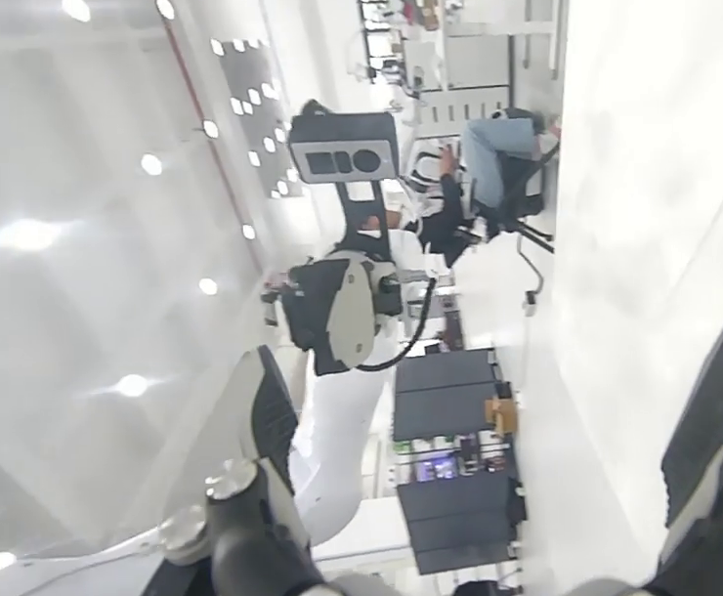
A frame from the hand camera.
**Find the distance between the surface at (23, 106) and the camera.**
4.81 m

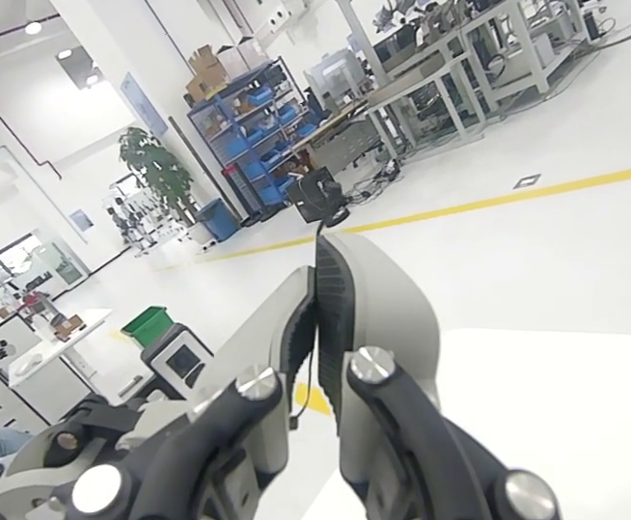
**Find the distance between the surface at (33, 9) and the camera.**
5.75 m

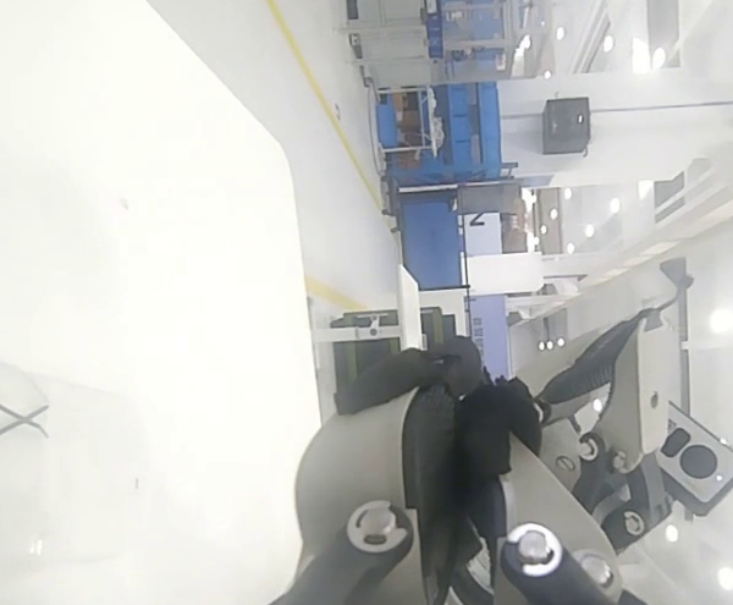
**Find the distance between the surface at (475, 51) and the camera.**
5.20 m

